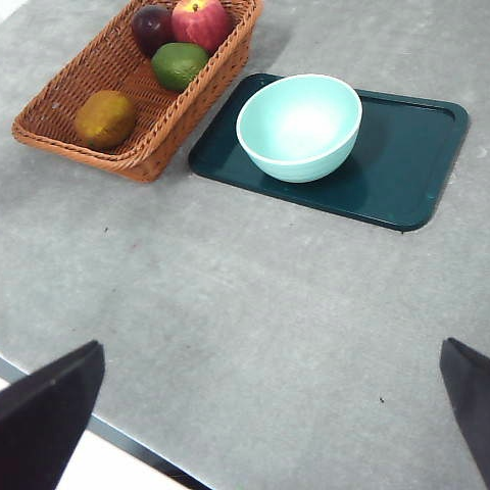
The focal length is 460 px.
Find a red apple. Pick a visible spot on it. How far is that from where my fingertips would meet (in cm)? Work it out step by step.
Where the fingertips would meet: at (276, 354), depth ≈ 12.3 cm
Red apple: at (199, 20), depth ≈ 53.4 cm
Ahead = object depth - fingertip depth = 53.4 - 12.3 = 41.1 cm
Right of the fingertips ≈ -8.5 cm
Down from the fingertips ≈ -28.7 cm
Total distance = √(ahead² + right² + down²) = √(41.1² + (-8.5)² + (-28.7)²) = 50.8 cm
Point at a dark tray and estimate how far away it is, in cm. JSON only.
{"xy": [390, 183], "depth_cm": 44.2}
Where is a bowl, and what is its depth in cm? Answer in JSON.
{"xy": [297, 128], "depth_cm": 48.2}
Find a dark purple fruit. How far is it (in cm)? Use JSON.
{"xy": [152, 20], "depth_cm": 56.0}
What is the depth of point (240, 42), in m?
0.535
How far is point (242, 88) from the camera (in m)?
0.562
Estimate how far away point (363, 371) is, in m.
0.355
